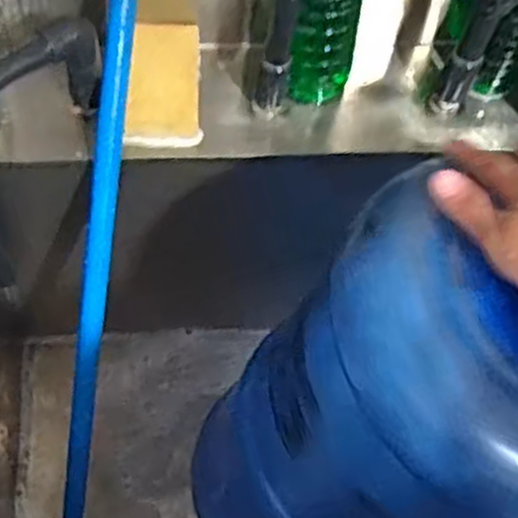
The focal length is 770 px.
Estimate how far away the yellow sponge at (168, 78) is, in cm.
63.7
